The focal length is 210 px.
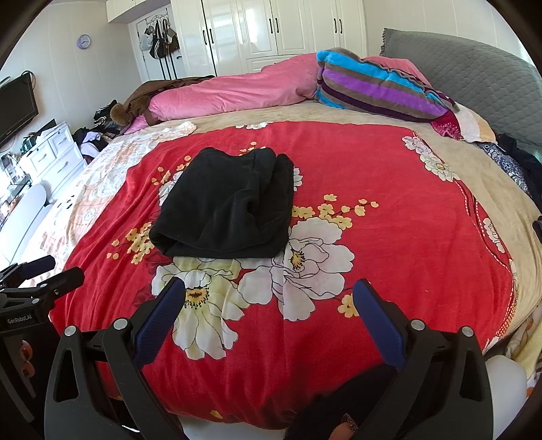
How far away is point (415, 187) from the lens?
0.330 meters

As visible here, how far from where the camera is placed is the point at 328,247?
0.263 m

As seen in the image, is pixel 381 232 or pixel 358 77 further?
pixel 358 77

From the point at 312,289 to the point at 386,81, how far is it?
0.764 metres

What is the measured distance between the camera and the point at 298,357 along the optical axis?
0.169 meters

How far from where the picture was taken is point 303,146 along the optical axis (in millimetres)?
474

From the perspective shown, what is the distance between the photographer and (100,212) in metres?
0.421

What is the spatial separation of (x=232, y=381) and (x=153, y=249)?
243mm

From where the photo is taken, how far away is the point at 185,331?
20.4 cm

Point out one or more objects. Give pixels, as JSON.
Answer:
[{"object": "grey headboard cushion", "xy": [474, 74]}]

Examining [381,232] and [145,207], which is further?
[145,207]

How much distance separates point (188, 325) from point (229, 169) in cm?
23.8

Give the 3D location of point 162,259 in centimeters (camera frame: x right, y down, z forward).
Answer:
(-16.5, 5.6, 28.8)

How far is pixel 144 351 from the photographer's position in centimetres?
6.0

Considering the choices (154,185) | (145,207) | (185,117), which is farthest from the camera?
(185,117)

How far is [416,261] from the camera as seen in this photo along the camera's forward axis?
0.719ft

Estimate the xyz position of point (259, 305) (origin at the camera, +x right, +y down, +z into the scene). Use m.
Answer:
(-0.011, 0.092, 0.217)

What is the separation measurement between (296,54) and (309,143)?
238.7 centimetres
